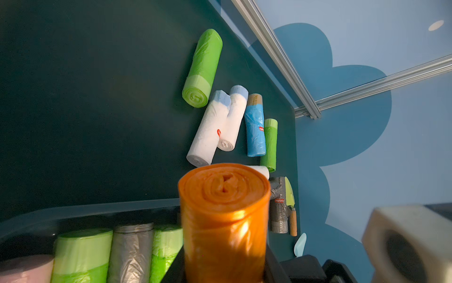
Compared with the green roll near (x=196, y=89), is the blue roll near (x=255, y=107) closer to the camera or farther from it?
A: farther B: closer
A
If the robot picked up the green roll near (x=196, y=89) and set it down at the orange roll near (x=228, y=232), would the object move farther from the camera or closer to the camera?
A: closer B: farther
A
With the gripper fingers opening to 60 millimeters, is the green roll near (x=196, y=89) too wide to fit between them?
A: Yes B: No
B
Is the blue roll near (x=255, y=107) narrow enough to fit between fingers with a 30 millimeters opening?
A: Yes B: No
B
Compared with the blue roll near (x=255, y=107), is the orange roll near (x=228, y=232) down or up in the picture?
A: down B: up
A
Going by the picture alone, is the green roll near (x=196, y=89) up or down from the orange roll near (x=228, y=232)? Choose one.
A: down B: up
B
